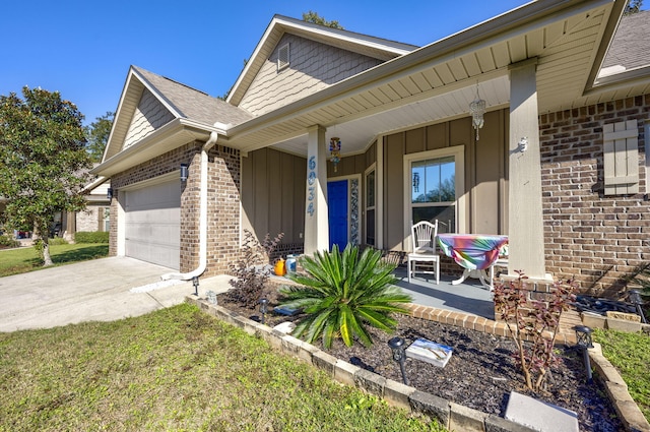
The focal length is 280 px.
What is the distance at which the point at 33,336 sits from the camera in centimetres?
319

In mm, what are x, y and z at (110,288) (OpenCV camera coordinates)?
(-3997, 1342, 5145)

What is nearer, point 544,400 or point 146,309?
point 544,400

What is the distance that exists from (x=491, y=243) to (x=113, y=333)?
4.72m

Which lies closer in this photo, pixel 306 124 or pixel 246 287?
pixel 246 287

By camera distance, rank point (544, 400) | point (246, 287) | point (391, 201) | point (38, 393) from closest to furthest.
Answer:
point (544, 400)
point (38, 393)
point (246, 287)
point (391, 201)

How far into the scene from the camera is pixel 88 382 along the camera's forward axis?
87.9 inches

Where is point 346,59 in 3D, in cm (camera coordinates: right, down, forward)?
(40, -286, 505)

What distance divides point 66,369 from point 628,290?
6.25 meters

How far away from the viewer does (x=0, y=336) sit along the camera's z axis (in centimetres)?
323

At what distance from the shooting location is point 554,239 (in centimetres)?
408

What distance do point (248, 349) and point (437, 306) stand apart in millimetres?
2208

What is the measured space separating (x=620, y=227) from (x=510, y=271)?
2196 millimetres

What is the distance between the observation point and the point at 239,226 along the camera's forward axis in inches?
243

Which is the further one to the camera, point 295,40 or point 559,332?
point 295,40

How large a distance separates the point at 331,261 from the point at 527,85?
8.92 feet

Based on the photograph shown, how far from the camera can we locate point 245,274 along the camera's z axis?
3781mm

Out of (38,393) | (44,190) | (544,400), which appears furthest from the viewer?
(44,190)

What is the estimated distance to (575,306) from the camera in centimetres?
329

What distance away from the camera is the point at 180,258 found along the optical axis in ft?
19.4

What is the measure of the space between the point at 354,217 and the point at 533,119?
4.93m

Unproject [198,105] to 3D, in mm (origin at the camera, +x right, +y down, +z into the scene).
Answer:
(-2907, -2545, 6355)

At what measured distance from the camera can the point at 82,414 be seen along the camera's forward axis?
1.88m
